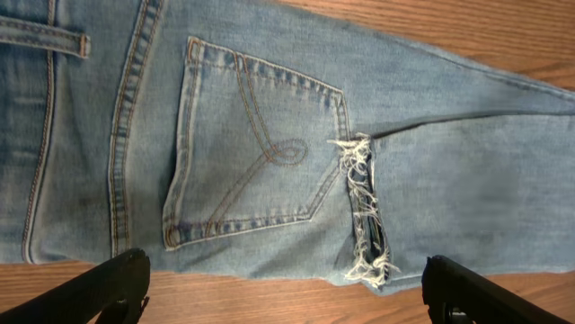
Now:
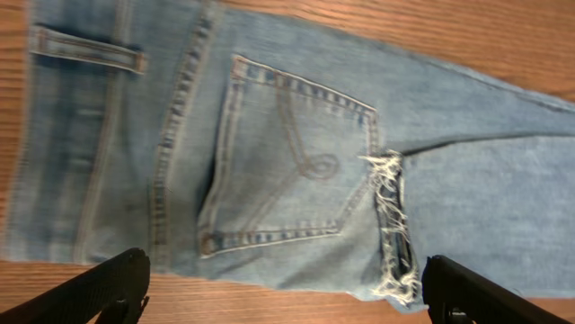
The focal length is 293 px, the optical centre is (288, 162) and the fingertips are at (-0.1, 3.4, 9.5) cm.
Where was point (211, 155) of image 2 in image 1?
[172, 143]
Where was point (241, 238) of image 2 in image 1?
[208, 228]
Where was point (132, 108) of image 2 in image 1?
[78, 95]
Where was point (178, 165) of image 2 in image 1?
[135, 154]
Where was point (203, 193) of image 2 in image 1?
[166, 184]
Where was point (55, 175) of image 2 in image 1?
out of view
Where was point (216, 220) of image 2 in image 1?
[182, 211]
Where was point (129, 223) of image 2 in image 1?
[85, 218]
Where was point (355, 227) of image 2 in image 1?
[327, 212]
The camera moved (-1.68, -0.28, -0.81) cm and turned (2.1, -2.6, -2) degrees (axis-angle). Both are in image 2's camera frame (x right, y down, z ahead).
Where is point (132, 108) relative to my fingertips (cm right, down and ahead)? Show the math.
Match in image 1: (78, 95)
Lens distortion: small
With the camera's turn undone = (78, 95) rotated by (-2.1, 2.6, 2) degrees = (101, 101)
Parallax in x = 101 - 132 = -31 px
Pixels from centre = 101 - 288 = -187 px
Depth = (focal length × move right - pixels from centre × move ahead) / parallax = (293 × (-1.68) - (-187) × (-0.81)) / (-31) = (-492.24 - 151.47) / (-31) = -643.71 / (-31) = 20.8 cm
Right of the camera = (x - centre x) × depth / focal length = (132 - 288) × 20.8 / 293 = -11.1 cm
Down from the camera = (y - centre y) × depth / focal length = (108 - 162) × 20.8 / 293 = -3.8 cm
Offset = (right, down, depth) - fingertips = (-11.1, -3.8, 20.8) - (-0.1, 3.4, 9.5) = (-11.0, -7.2, 11.3) cm
Between the fingers? no
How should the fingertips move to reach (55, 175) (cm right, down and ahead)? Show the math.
Match in image 1: out of view, so can't triangulate
Depth by eye ≈ 21.3 cm
Right of the camera ≈ -17.2 cm
Down from the camera ≈ 0.9 cm
Offset = (right, down, depth) - fingertips = (-17.2, 0.9, 21.3) - (-0.1, 3.4, 9.5) = (-17.1, -2.5, 11.8) cm
Between the fingers? no
